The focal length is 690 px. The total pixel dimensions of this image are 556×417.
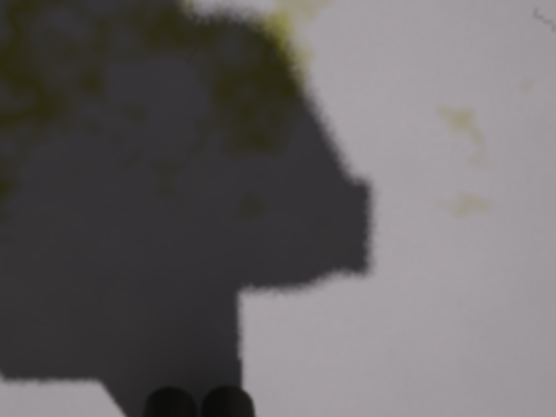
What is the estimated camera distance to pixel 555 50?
110mm

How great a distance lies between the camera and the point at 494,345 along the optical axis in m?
0.13

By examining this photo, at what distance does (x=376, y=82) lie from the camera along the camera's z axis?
0.11 meters

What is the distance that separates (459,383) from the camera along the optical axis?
12.9cm

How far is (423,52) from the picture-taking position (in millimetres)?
108

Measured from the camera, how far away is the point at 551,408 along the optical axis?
0.13m

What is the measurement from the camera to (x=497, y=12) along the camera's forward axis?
107 millimetres
